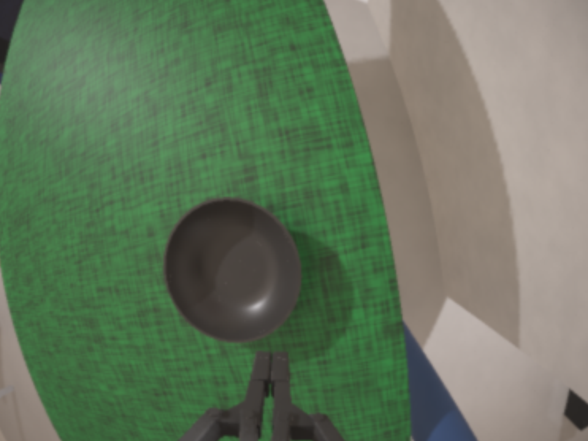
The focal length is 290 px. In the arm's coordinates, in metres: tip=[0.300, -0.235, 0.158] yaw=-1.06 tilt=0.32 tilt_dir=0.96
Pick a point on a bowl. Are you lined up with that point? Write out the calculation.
Bowl: pixel (232, 270)
Going straight down, the gripper lands at: (301, 297)
Error right in the picture ≈ -0.074 m
Error up in the picture ≈ 0.025 m
Picture right, in the arm's axes = (cos(yaw), sin(yaw)) = (cos(-1.06), sin(-1.06)) = (0.489, -0.872)
Picture up, in the arm's axes = (-sin(yaw), cos(yaw)) = (0.872, 0.489)
Move = error right · picture right + error up · picture up = -0.074 · (0.489, -0.872) + 0.025 · (0.872, 0.489) = (-0.014, 0.077) m
Target = tip + move = (0.300, -0.235) + (-0.014, 0.077) = (0.286, -0.158) m
Length of the move = √((-0.014)² + 0.077²) = 0.078 m
Lined up (within 0.02 m)? 0.078 ≥ 0.02, so no
